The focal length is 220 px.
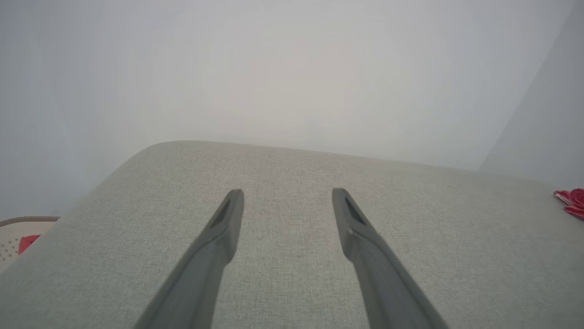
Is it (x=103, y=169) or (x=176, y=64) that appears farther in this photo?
(x=103, y=169)

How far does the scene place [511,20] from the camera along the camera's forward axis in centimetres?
53.6

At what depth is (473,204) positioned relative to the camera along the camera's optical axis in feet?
1.251

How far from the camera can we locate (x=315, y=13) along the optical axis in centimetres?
52.7

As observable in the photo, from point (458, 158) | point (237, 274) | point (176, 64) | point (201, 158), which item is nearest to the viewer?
point (237, 274)

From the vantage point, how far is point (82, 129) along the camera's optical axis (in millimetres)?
677

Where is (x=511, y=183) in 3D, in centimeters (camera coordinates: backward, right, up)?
(-49.4, 50.9, -2.2)

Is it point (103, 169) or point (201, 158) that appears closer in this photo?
point (201, 158)

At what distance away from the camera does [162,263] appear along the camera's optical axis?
0.235 meters

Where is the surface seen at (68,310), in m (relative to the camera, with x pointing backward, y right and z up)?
(-0.189, -0.203, -0.124)

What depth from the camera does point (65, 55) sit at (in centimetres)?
56.4

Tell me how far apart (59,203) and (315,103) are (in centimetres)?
93.0

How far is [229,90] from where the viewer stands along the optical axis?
62.5 centimetres

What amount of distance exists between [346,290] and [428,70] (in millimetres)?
638

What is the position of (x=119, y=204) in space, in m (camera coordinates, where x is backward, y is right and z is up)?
(-0.311, -0.245, -0.043)

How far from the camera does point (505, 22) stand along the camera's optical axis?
53.8 cm

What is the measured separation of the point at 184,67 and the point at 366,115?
20.92 inches

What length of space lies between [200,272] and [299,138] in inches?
25.66

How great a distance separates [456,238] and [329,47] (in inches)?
20.19

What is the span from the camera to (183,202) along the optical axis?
0.317 meters

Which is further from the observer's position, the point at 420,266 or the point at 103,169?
the point at 103,169

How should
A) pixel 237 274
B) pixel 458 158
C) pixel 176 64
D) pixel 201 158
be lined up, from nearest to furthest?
pixel 237 274
pixel 201 158
pixel 176 64
pixel 458 158

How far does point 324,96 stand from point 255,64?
0.206 m
